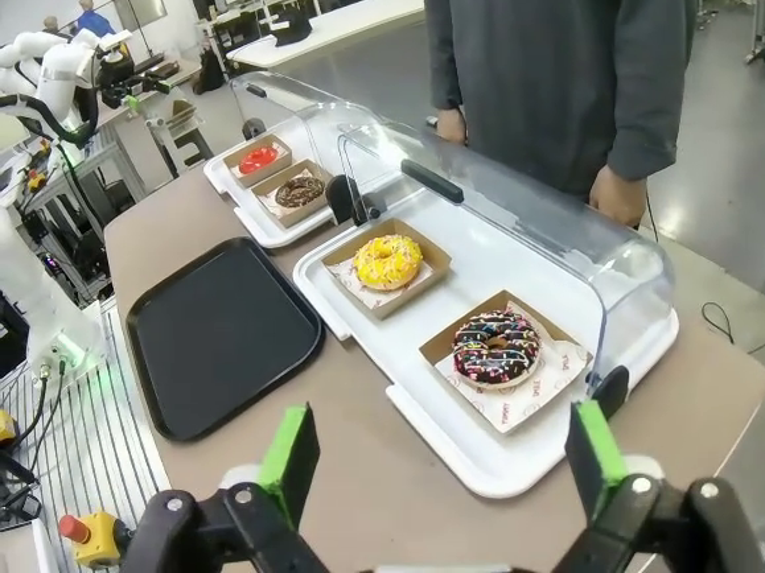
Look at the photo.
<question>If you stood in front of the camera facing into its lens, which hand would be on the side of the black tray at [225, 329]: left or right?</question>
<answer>Right.</answer>
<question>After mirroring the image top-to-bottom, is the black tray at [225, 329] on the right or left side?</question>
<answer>Left.</answer>
